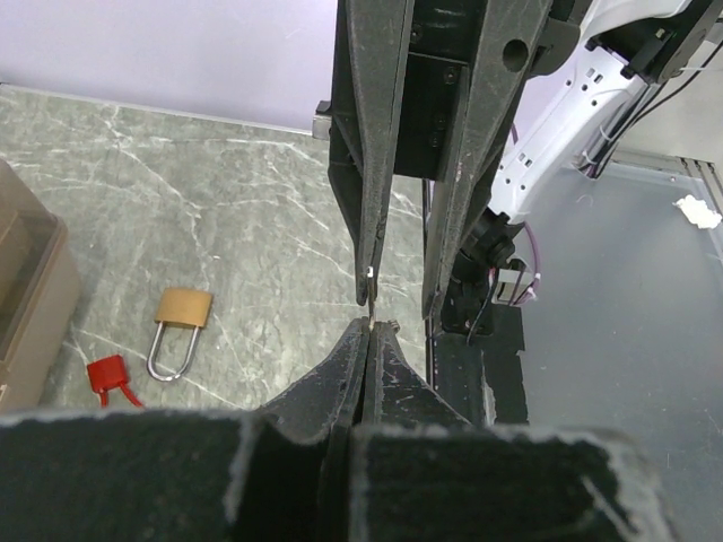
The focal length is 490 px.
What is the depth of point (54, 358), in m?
0.53
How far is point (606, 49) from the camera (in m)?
0.47
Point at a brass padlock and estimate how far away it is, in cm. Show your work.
Position in the image: (184, 304)
Edges: (168, 381), (187, 289)
Size in pixels = sqrt((187 - 168)^2 + (381 - 289)^2) = 94 px
Physical size ≈ 11.1 cm
Depth = focal length * physical size / size in pixels = 490 * 11.1 / 94 = 57.9 cm
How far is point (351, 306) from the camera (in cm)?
63.6
